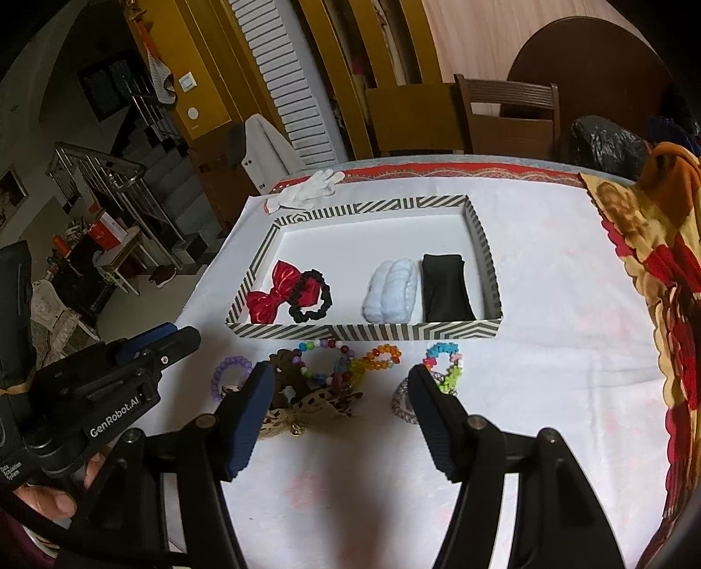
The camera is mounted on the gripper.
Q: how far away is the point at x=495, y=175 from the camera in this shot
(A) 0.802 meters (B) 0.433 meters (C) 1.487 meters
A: B
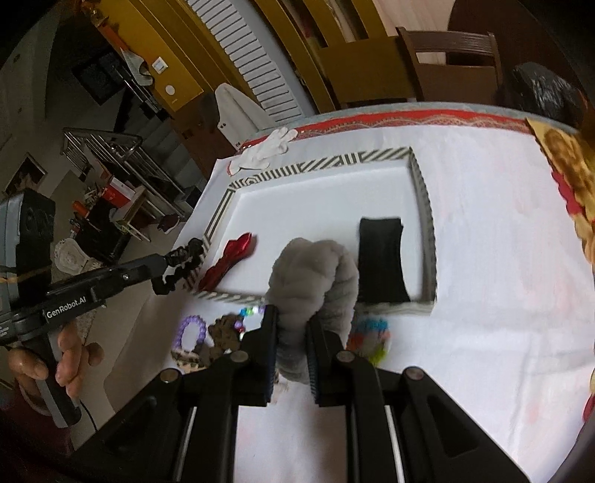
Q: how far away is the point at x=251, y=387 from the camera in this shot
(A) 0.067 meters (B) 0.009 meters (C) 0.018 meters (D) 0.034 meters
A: A
